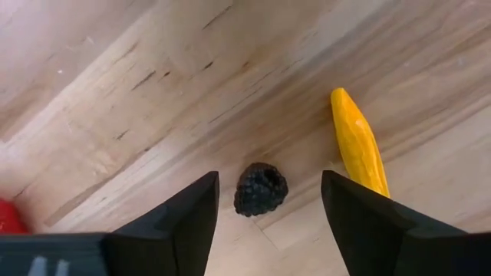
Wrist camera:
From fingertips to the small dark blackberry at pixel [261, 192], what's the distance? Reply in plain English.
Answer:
From the fingertips, the distance to the small dark blackberry at pixel [261, 192] comes to 0.3 in.
